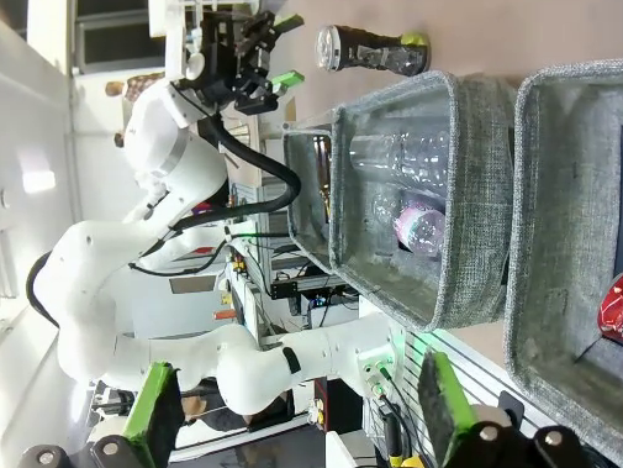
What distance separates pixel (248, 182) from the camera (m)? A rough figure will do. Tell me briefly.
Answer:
2.4 meters.
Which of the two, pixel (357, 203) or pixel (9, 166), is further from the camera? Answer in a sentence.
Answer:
The farther one is pixel (9, 166).
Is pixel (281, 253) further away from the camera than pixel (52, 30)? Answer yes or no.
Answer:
No
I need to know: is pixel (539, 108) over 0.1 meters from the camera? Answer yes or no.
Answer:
Yes
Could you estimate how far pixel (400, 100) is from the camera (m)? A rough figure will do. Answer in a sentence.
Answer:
I'd say 0.5 meters.
